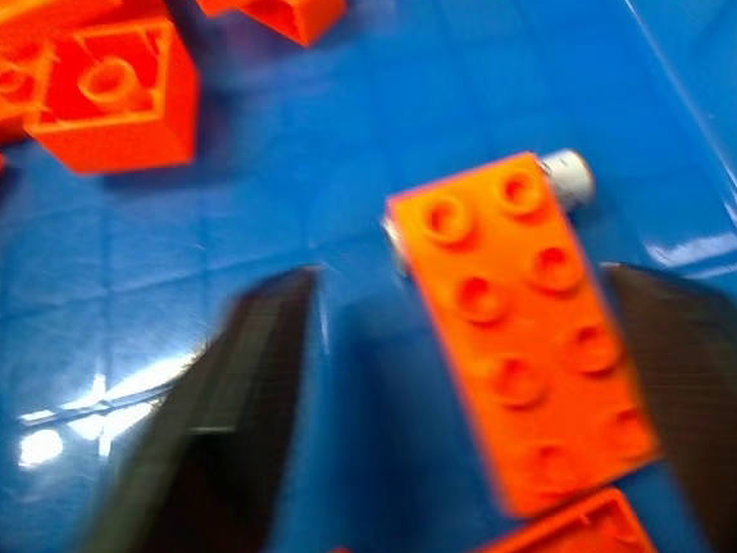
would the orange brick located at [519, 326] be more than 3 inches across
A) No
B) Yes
A
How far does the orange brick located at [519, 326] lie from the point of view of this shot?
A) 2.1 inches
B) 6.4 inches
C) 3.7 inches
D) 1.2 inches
C
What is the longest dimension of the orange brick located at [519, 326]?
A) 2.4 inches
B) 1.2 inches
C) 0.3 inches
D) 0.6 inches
A
